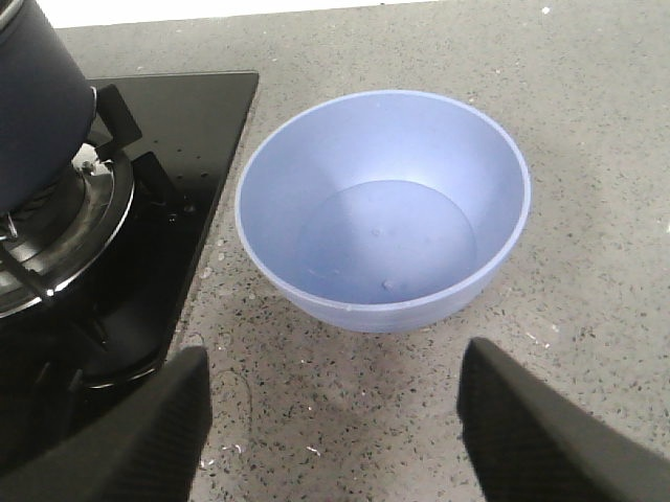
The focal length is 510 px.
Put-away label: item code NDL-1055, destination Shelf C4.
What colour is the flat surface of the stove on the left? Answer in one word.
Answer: Black
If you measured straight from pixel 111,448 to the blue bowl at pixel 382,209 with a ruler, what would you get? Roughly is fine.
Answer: about 267 millimeters
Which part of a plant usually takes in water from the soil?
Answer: The roots
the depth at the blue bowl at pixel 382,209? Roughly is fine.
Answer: about 329 millimeters
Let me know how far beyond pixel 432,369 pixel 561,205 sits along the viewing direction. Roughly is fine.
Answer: about 54 millimeters
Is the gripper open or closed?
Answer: The gripper is open.
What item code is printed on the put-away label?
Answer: NDL-1055
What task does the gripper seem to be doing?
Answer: Reaching for a bowl
